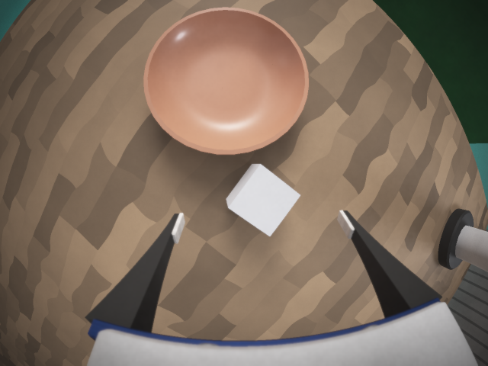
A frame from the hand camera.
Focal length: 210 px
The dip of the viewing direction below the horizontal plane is 81°.
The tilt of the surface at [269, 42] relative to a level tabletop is 40°.
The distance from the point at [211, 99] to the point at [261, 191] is 7.6 cm.
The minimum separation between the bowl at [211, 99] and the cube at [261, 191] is 0.9 cm.
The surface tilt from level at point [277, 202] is 0°.
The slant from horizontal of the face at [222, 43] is 13°.
